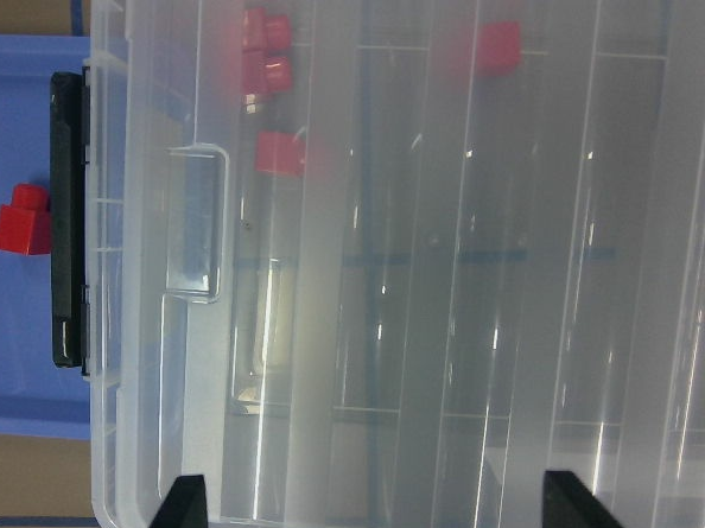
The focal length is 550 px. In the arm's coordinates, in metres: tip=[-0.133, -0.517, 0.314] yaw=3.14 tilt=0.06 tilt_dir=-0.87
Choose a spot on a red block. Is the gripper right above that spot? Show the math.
Red block: pixel (23, 228)
Going straight down, the gripper lands at: (361, 330)
Error right in the image ≈ -0.274 m
Error up in the image ≈ 0.093 m
Image right, in the arm's axes = (cos(yaw), sin(yaw)) = (cos(3.14), sin(3.14)) = (-1.000, 0.002)
Image up, in the arm's axes = (-sin(yaw), cos(yaw)) = (-0.002, -1.000)
Move = error right × image right + error up × image up = -0.274 × (-1.000, 0.002) + 0.093 × (-0.002, -1.000) = (0.274, -0.094) m
New position = tip + move = (-0.133, -0.517) + (0.274, -0.094) = (0.141, -0.611) m
Distance to move = √(0.274² + (-0.094)²) = 0.290 m
Lined up (within 0.02 m)? 0.290 ≥ 0.02, so no
